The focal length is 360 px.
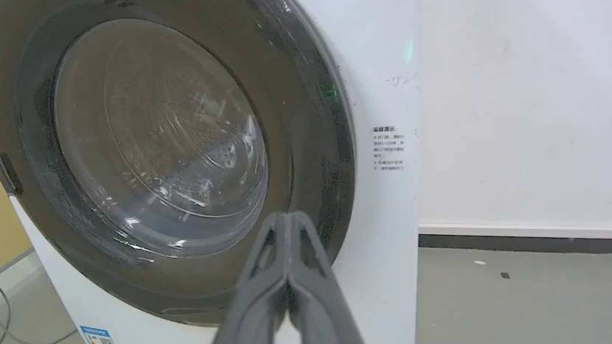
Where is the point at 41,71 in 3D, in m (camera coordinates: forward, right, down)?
(0.423, -0.321, -0.124)

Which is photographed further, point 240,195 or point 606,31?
point 606,31

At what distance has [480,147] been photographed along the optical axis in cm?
86.4

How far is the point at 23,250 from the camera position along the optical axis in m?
1.053

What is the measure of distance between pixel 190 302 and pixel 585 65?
2.850ft

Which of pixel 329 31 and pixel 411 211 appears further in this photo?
pixel 411 211

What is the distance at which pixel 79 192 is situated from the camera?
0.503 metres

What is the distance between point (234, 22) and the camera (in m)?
0.324

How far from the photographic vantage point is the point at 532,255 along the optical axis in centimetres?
92.0

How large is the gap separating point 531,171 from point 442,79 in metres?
0.300

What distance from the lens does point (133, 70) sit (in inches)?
17.11

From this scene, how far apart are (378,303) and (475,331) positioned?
39.6 centimetres

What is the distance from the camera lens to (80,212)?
501 mm

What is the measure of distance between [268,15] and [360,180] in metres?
0.185

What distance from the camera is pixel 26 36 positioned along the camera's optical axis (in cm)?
39.1

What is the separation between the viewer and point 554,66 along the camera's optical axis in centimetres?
77.3

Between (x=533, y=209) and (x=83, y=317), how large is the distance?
3.324 feet

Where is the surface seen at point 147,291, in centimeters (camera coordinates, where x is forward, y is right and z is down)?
(50.1, -23.3, 17.5)

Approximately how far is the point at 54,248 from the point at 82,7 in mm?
402

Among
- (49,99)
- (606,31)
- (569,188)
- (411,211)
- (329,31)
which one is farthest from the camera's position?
(569,188)

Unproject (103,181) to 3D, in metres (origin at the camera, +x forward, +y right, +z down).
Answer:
(0.521, -0.303, 0.014)

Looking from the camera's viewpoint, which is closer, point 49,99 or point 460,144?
point 49,99

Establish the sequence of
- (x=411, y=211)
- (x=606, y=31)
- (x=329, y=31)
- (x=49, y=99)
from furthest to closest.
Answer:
(x=606, y=31)
(x=49, y=99)
(x=411, y=211)
(x=329, y=31)
